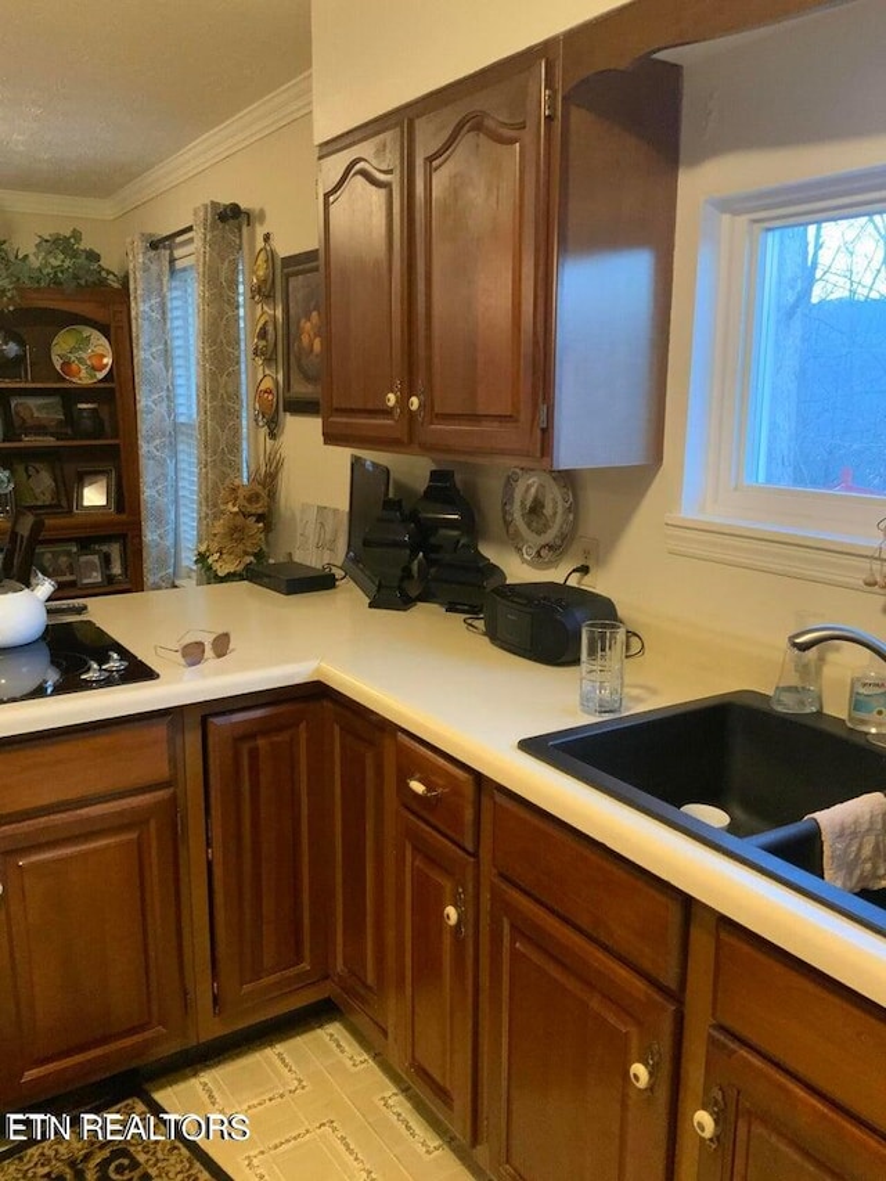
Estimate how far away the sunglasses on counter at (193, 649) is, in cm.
197.9
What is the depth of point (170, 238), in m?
3.340
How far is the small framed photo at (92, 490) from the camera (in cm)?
476.6
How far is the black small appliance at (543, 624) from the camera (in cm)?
195.3
